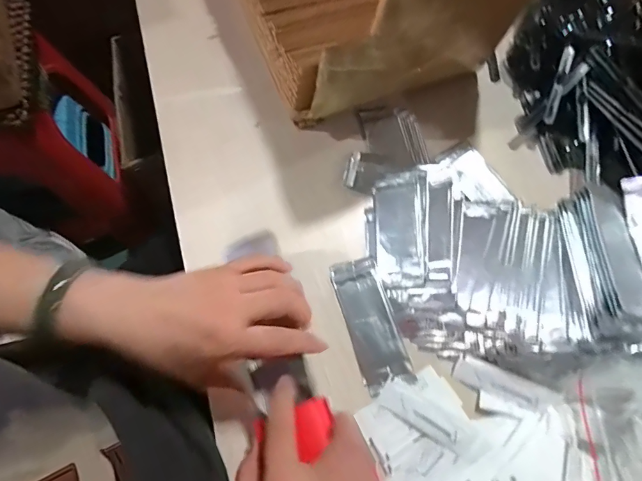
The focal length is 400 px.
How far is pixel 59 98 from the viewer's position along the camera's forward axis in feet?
2.863

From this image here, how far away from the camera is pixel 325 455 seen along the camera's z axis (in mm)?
282

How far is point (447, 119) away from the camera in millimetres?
485

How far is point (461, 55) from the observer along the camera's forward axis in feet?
1.446

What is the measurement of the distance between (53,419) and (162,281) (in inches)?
4.74

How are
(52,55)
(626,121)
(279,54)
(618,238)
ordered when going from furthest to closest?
(52,55), (626,121), (279,54), (618,238)

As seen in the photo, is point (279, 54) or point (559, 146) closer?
point (279, 54)

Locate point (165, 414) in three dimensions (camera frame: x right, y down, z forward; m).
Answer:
(-0.133, 0.149, 0.348)

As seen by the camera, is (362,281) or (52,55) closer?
(362,281)

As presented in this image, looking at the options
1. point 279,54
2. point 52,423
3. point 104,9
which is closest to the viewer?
point 52,423

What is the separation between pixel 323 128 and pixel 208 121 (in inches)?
5.57

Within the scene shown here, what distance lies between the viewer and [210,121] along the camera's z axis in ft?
1.613

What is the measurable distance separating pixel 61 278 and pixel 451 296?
0.329 meters

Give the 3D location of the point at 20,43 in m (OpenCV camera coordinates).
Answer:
(-0.503, -0.329, 0.675)

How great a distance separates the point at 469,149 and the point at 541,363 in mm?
245

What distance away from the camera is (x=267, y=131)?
483 mm

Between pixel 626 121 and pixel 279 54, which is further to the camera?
pixel 626 121

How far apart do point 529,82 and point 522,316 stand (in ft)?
0.956

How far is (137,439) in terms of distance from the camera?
33.0 cm

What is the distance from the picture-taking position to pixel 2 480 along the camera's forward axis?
0.614ft

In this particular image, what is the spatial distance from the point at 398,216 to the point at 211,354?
238 mm

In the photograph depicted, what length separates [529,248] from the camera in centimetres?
36.7

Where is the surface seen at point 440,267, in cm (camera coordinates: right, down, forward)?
(11.8, 2.6, 39.9)
